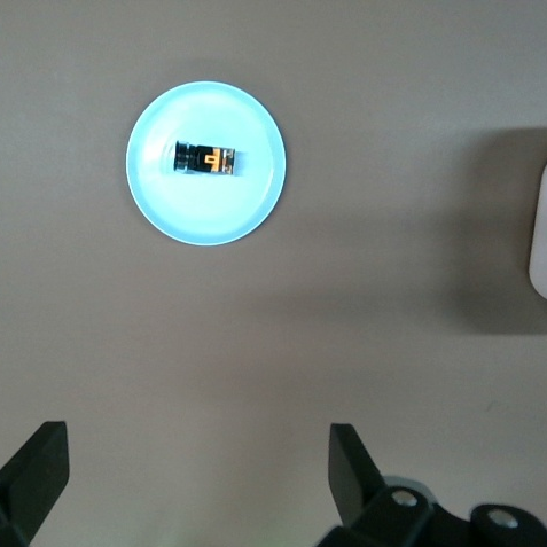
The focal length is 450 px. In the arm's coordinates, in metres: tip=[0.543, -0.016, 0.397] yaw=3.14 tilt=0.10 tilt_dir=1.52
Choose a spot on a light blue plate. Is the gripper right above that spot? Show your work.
Light blue plate: pixel (201, 209)
Going straight down, the gripper lands at: (219, 269)
Offset right in the picture ≈ -0.020 m
Offset up in the picture ≈ 0.075 m
Picture right, in the arm's axes = (cos(yaw), sin(yaw)) = (cos(3.14), sin(3.14)) = (-1.000, 0.002)
Picture up, in the arm's axes = (-sin(yaw), cos(yaw)) = (-0.002, -1.000)
Move = offset right · picture right + offset up · picture up = -0.020 · (-1.000, 0.002) + 0.075 · (-0.002, -1.000) = (0.020, -0.075) m
Target = tip + move = (0.543, -0.016) + (0.020, -0.075) = (0.563, -0.091) m
Distance to move = √(0.020² + (-0.075)²) = 0.078 m
Lined up (within 0.02 m)? 0.078 ≥ 0.02, so no
